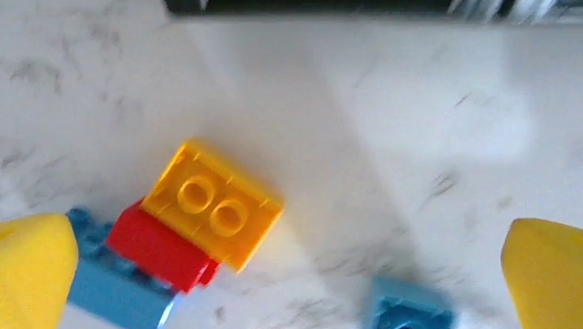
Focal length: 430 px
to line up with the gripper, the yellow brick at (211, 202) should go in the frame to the right.
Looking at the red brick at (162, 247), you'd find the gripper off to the right in this shot.
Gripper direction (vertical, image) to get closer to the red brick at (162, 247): down.
